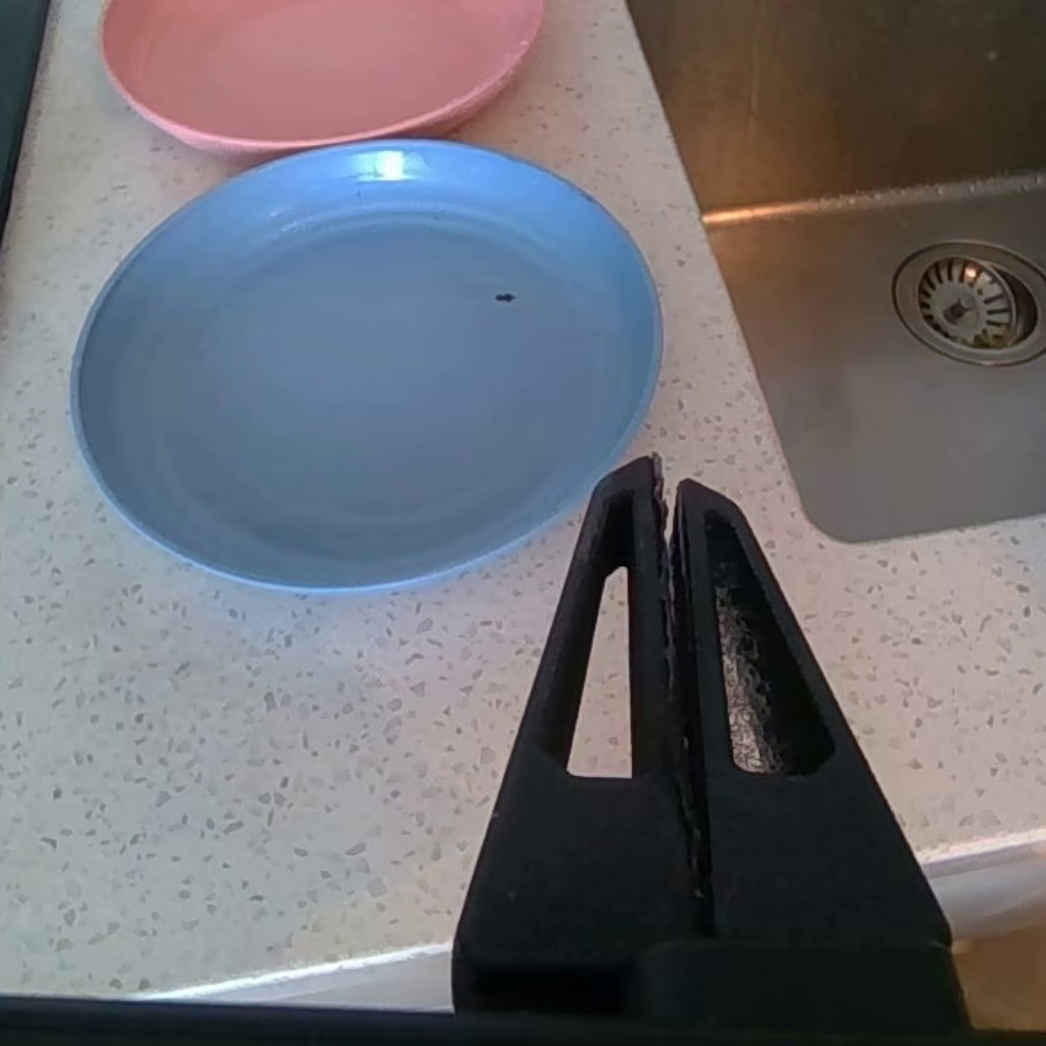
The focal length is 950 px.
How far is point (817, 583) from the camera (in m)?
0.30
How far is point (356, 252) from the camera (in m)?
0.38
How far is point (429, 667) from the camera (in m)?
0.30
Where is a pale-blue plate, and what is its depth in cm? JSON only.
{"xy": [368, 355], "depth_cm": 35.3}
